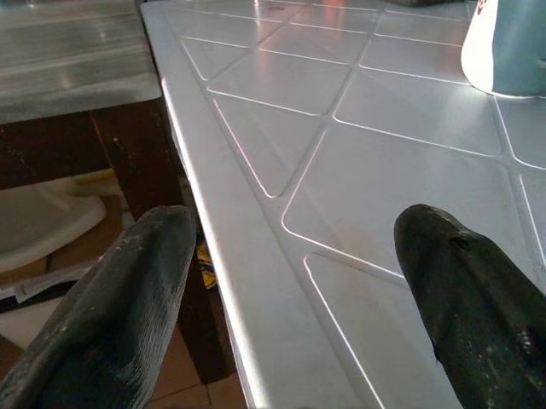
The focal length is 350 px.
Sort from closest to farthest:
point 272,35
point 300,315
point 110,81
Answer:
point 300,315, point 110,81, point 272,35

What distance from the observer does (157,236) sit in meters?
0.076

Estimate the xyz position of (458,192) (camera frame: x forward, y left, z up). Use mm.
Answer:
(168, -90, 5)

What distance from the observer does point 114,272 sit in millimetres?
65

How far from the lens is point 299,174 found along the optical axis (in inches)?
7.16

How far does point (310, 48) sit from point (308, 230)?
0.827ft

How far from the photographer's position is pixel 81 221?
31.27 inches

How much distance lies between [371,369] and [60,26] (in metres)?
0.492

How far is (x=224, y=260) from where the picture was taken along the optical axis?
0.140 m

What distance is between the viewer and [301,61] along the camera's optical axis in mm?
311

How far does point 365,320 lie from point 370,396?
2.4 centimetres

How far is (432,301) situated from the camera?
8.0 centimetres

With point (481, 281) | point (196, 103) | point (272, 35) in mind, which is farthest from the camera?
point (272, 35)

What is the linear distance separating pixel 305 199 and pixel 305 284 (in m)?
0.049

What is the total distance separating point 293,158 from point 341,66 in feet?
0.499

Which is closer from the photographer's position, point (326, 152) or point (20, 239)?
point (326, 152)

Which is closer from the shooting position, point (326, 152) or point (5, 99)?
point (326, 152)

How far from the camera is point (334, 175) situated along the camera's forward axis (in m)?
0.180

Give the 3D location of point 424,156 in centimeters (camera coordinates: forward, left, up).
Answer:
(19.3, -8.4, 2.6)

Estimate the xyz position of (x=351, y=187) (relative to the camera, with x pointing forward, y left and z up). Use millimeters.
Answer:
(172, -38, 8)

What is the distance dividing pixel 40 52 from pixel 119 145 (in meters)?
0.134

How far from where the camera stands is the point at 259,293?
126 millimetres

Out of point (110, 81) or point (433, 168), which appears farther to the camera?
point (110, 81)
